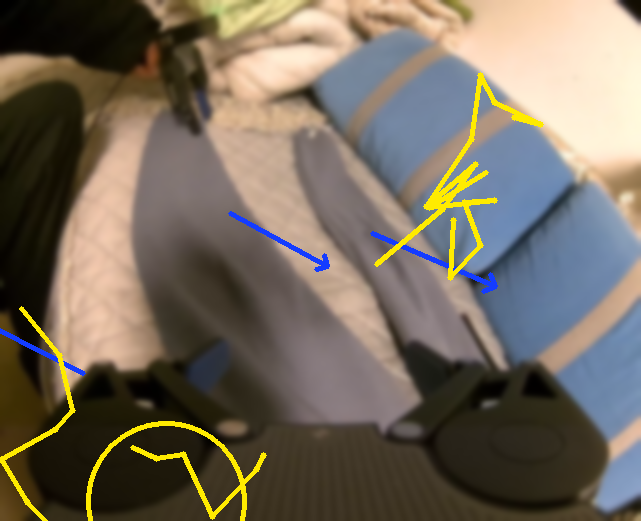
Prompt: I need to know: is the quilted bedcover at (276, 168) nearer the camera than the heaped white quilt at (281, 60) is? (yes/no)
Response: Yes.

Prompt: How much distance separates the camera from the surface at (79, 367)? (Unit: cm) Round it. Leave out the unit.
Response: 18

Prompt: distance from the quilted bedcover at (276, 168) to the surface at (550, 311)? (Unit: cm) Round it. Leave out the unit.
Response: 51

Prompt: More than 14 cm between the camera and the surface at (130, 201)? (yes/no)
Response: Yes.

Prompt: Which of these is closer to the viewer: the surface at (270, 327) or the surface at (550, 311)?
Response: surface at (270, 327)

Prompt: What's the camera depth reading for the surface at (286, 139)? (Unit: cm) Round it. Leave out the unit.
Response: 57

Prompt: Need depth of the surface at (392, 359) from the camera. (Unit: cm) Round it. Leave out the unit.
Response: 33

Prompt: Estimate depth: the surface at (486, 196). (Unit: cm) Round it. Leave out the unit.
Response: 45

